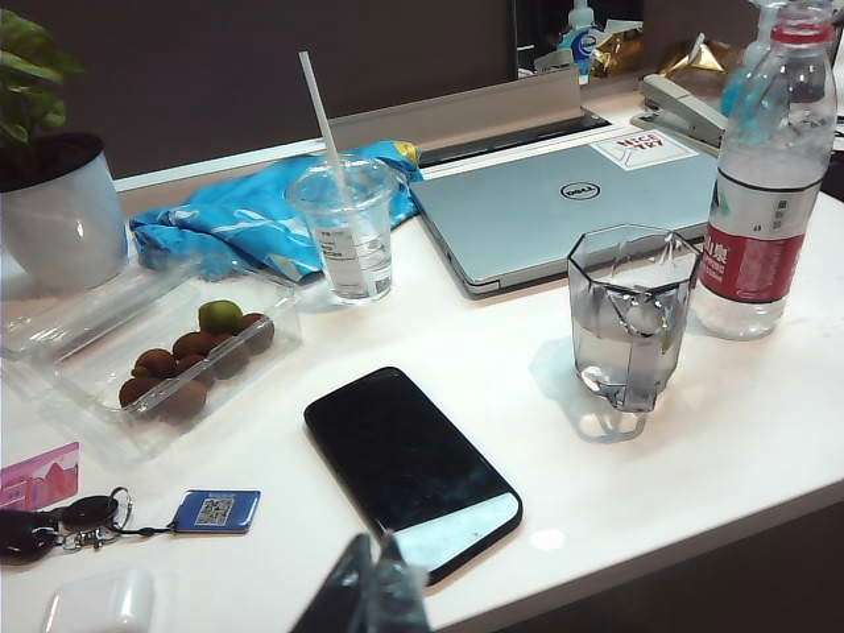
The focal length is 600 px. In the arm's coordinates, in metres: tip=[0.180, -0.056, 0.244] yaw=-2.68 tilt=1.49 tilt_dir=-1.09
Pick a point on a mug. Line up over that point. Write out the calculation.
Mug: at (629, 318)
Spot straight below the gripper: below the picture
Gap right in the picture ≈ 0.106 m
Gap up in the picture ≈ 0.235 m
Picture right, in the arm's axes = (cos(yaw), sin(yaw)) = (cos(-2.68), sin(-2.68)) = (-0.895, -0.445)
Picture up, in the arm's axes = (-sin(yaw), cos(yaw)) = (0.445, -0.895)
Move = gap right × picture right + gap up × picture up = 0.106 × (-0.895, -0.445) + 0.235 × (0.445, -0.895) = (0.010, -0.257) m
Target = tip + move = (0.180, -0.056) + (0.010, -0.257) = (0.190, -0.313) m
Distance to move = √(0.010² + (-0.257)²) = 0.257 m
Already lined up (within 0.02 m)? 0.257 ≥ 0.02, so no
